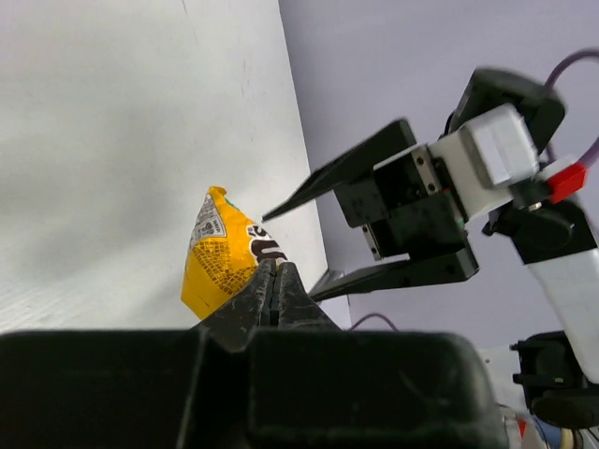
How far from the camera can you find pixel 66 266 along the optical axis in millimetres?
293

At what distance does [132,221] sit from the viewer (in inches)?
13.82

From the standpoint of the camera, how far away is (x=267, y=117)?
1.953ft

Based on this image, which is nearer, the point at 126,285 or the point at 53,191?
the point at 53,191

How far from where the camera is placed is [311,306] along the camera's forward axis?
0.095 meters

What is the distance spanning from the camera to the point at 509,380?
45.3 centimetres

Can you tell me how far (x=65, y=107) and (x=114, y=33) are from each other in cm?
9.8

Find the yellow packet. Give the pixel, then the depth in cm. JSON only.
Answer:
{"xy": [217, 255], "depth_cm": 16.2}

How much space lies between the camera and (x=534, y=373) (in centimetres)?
43.5

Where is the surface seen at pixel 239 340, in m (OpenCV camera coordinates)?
(-0.010, 0.022, 0.072)

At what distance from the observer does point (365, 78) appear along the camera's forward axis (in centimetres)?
69.8

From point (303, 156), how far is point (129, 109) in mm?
403

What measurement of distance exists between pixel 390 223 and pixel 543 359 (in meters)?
0.315

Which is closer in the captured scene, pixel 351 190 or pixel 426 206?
pixel 426 206

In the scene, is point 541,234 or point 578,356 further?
point 578,356

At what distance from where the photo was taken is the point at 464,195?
24.8 centimetres

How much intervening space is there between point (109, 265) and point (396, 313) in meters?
0.679

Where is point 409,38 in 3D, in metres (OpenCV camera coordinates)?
(0.208, -0.336, 0.646)
